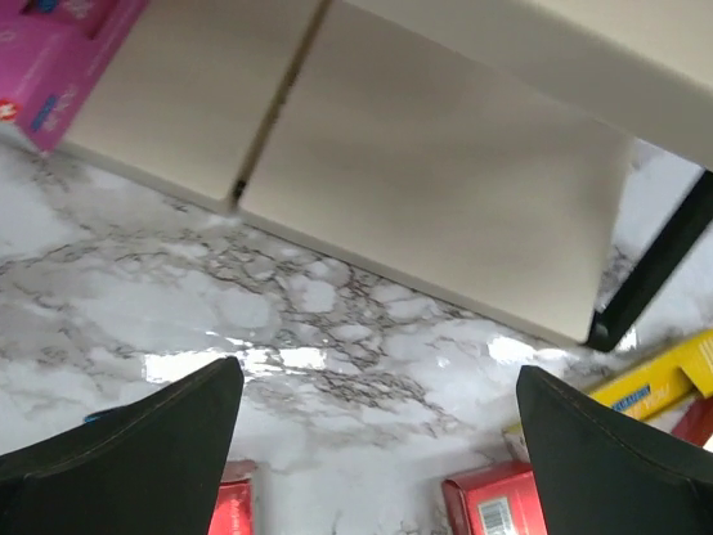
> Would swinging the camera left bring the red box at x=494, y=511 closer to the middle of the image?
No.
> Reading the photo right to left like a line of Arabic text, do you come to the red box at x=494, y=511 after or before the photo's centre?
Before.
> Is it false that the pink box at x=43, y=61 sits left of the photo's centre?
No.
